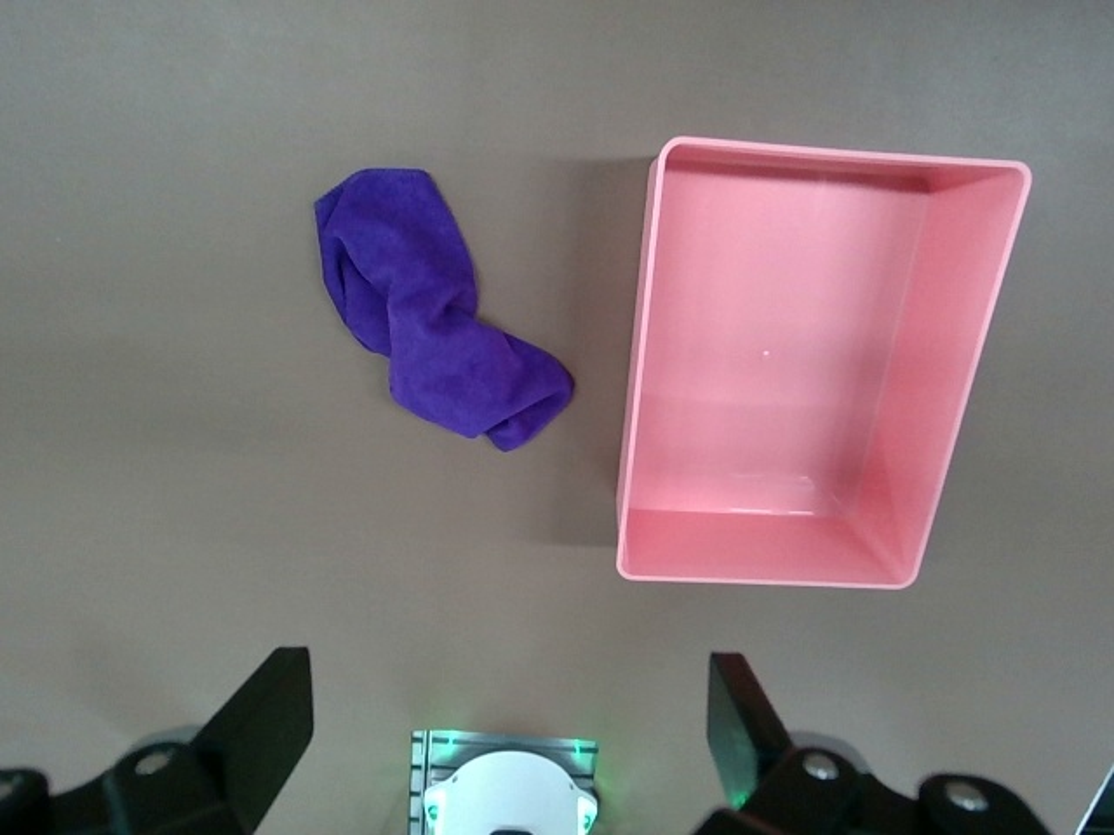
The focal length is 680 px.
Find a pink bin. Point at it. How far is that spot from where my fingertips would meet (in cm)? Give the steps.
Where the fingertips would meet: at (516, 665), depth ≈ 16.4 cm
Pink bin: at (818, 286), depth ≈ 54.4 cm
Ahead = object depth - fingertip depth = 54.4 - 16.4 = 38.0 cm
Right of the fingertips ≈ 22.0 cm
Down from the fingertips ≈ -16.9 cm
Distance = √(ahead² + right² + down²) = √(38.0² + 22.0² + (-16.9)²) = 47.0 cm
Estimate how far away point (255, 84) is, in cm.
48.6
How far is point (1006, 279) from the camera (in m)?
0.549
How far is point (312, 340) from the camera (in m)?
0.556
